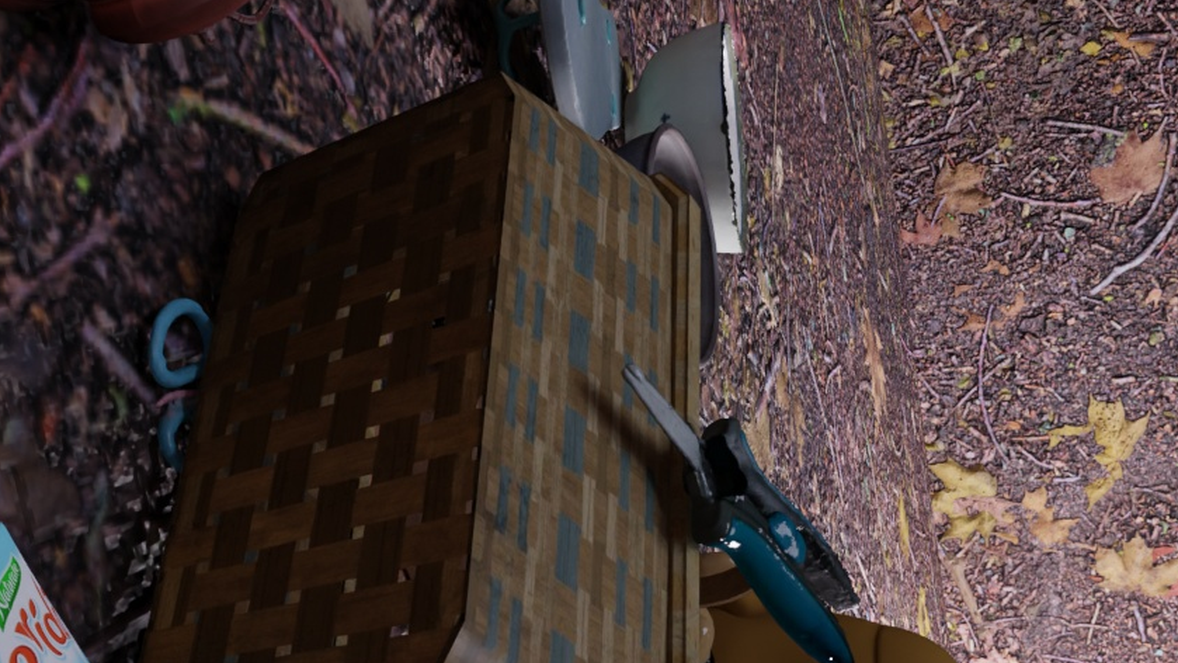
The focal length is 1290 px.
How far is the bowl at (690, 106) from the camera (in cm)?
88.3
